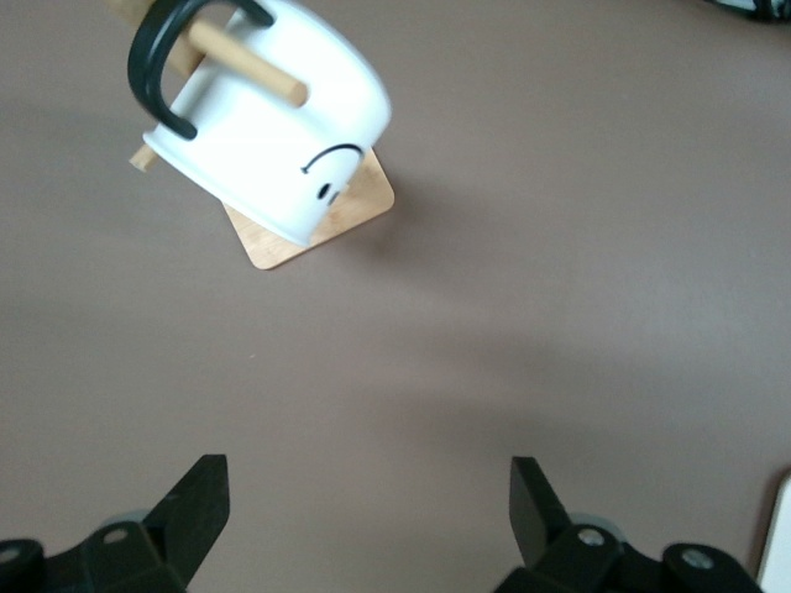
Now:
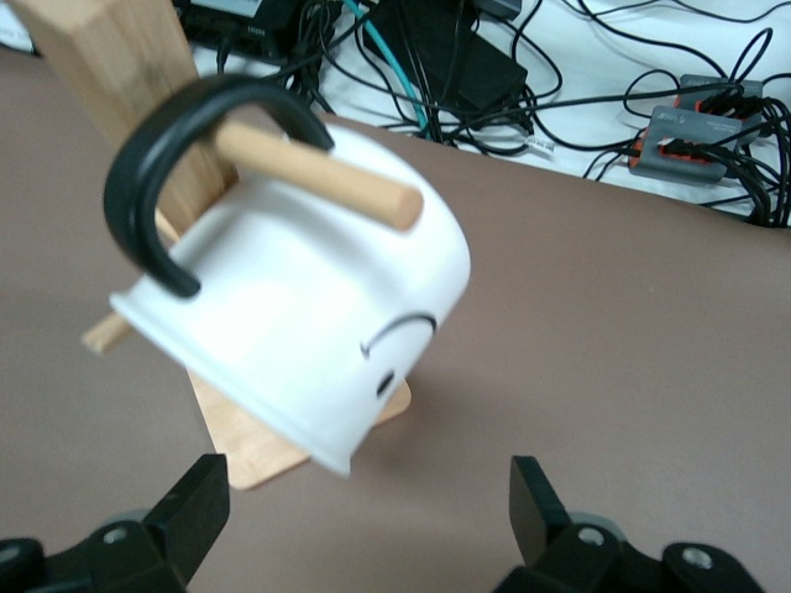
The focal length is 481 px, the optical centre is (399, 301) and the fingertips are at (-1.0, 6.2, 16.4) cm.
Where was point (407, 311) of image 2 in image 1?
[335, 144]
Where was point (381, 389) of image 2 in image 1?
[321, 195]
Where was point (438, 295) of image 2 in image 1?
[361, 131]
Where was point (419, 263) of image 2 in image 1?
[342, 111]
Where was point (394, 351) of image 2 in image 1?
[329, 169]
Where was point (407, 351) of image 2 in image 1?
[340, 169]
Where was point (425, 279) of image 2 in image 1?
[349, 122]
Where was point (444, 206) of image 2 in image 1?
[363, 65]
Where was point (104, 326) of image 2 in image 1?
[142, 152]
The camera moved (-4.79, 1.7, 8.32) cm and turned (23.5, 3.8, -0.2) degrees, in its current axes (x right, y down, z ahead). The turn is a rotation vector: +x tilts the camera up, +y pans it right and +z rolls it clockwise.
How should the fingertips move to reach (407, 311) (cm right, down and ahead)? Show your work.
Same point in image 1: (335, 144)
Lens distortion: small
With the camera's turn undone = (335, 144) rotated by (-23.5, -3.8, 0.2) degrees = (306, 346)
Parallax in x = 306 - 407 = -101 px
Pixels from centre = 306 - 399 = -93 px
Depth = (focal length * move right - pixels from centre * move ahead) / parallax = (481 * (-4.79) - (-93) * 8.32) / (-101) = (-2303.99 - (-773.76)) / (-101) = -1530.23 / (-101) = 15.2 cm
Right of the camera = (x - centre x) * depth / focal length = (407 - 399) * 15.2 / 481 = 0.3 cm
Down from the camera = (y - centre y) * depth / focal length = (311 - 301) * 15.2 / 481 = 0.3 cm
From the fingertips = (right, down, depth) - fingertips = (0.3, 0.3, 15.2) - (-1.0, 6.2, 16.4) = (1.3, -5.9, -1.2) cm
Is that point where the fingertips would close? no
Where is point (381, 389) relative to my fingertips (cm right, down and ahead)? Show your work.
Same point in image 1: (321, 195)
Lens distortion: small
With the camera's turn undone = (321, 195) rotated by (-23.5, -3.8, 0.2) degrees = (288, 395)
Parallax in x = 288 - 381 = -93 px
Pixels from centre = 288 - 399 = -111 px
Depth = (focal length * move right - pixels from centre * move ahead) / parallax = (481 * (-4.79) - (-111) * 8.32) / (-93) = (-2303.99 - (-923.52)) / (-93) = -1380.47 / (-93) = 14.8 cm
Right of the camera = (x - centre x) * depth / focal length = (381 - 399) * 14.8 / 481 = -0.6 cm
Down from the camera = (y - centre y) * depth / focal length = (389 - 301) * 14.8 / 481 = 2.7 cm
From the fingertips = (right, down, depth) - fingertips = (-0.6, 2.7, 14.8) - (-1.0, 6.2, 16.4) = (0.4, -3.5, -1.6) cm
Is that point where the fingertips would close? no
